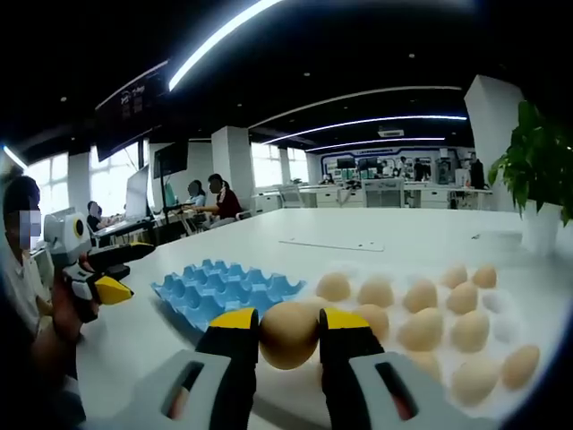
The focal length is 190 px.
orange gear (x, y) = orange gear not visible
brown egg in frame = yes
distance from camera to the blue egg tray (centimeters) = 24.5
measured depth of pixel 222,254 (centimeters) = 49.2
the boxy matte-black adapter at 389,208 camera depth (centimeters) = not visible
